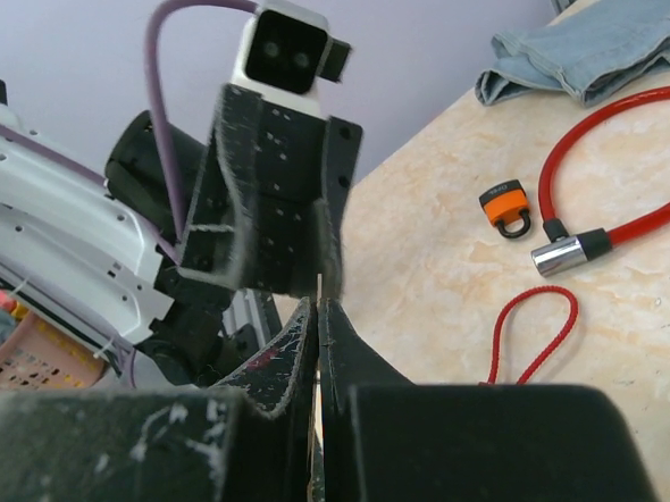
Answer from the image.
**How much distance separates the camera from the spot at pixel column 402, row 208? Measure in cm.**
Close to 61.3 centimeters.

**Is the spot at pixel column 629, row 81 less than 100 centimeters out from the lens? Answer yes or no.**
yes

**Give me the range from the camera to the spot at pixel column 250, row 111. Measure in cm.**
I'd say 21.9 centimeters.

**What depth does the camera see the spot at pixel column 490, row 186 at? Measure in cm.**
Roughly 52.8 centimeters.

**Compare the depth of the spot at pixel column 83, row 66 and the spot at pixel column 219, row 289. Which is farther?**
The spot at pixel column 83, row 66 is farther.

**How far is the spot at pixel column 114, row 399 from me, looking through this camera? Measure in cm.**
The spot at pixel column 114, row 399 sits about 3.3 centimeters away.

